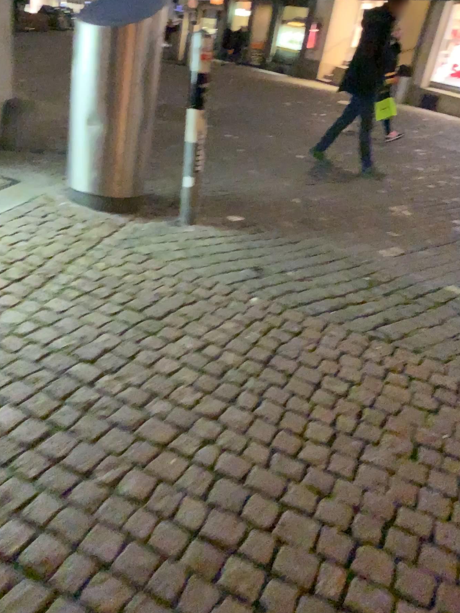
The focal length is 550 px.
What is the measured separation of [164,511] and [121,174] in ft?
8.03

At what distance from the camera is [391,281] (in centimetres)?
333

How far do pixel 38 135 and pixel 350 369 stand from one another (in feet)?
11.2

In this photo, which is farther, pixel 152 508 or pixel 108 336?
pixel 108 336

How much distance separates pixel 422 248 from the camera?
13.1ft

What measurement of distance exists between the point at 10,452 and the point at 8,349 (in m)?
0.55

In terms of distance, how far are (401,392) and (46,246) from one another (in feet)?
6.37

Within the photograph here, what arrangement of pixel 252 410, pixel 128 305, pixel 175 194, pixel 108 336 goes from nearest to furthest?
pixel 252 410
pixel 108 336
pixel 128 305
pixel 175 194

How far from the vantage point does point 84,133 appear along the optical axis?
129 inches

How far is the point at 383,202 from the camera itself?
4957 millimetres

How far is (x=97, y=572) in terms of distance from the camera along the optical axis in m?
1.35

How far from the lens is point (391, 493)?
1.74 metres

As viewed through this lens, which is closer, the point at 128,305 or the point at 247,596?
the point at 247,596

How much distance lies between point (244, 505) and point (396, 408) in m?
0.84

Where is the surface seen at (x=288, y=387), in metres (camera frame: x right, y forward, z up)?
(0.23, 2.18, -0.32)

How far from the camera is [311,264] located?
339 cm

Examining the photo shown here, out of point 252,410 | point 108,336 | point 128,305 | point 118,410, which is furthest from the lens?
point 128,305

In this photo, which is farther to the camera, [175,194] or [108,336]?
[175,194]

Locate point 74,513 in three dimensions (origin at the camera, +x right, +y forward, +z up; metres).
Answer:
(-0.42, 1.49, -0.56)

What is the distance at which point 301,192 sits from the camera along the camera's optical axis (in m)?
4.87

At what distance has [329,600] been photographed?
1371 mm

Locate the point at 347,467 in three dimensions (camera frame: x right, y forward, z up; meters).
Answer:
(0.39, 1.82, -0.53)

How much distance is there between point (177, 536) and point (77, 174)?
2511 millimetres
